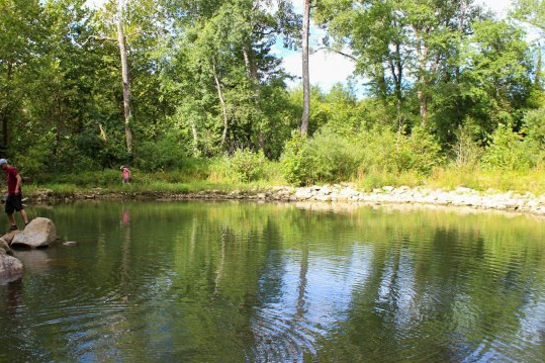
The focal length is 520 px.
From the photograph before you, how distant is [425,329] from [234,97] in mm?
24288

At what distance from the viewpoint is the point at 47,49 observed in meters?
28.1

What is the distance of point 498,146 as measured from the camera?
85.5ft

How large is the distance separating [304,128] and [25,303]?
22627mm

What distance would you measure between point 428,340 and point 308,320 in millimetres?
1375

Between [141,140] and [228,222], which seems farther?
[141,140]

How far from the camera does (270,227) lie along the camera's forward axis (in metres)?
14.7

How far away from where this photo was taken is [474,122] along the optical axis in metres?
31.8

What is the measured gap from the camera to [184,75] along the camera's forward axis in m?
30.2

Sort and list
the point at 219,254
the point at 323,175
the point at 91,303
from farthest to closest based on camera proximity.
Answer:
the point at 323,175 → the point at 219,254 → the point at 91,303

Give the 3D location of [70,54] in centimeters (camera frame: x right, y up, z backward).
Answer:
(-1183, 745, -2969)

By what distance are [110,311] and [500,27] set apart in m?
30.5

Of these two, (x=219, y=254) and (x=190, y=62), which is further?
(x=190, y=62)

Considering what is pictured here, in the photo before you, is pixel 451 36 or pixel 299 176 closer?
pixel 299 176

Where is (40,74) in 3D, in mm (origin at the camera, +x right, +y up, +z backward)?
(-12068, 5582, -26419)

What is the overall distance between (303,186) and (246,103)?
6.73 meters

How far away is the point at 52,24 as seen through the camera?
28.1 meters

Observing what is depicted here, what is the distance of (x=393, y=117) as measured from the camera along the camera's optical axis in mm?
33902

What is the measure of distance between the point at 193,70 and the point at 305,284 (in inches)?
913

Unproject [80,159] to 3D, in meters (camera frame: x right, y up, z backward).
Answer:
(-10.58, 1.22, -28.14)

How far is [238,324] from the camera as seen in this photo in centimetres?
609

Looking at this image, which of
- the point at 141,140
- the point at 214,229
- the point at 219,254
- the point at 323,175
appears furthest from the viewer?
the point at 141,140

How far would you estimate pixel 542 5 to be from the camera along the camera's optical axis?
3538 cm
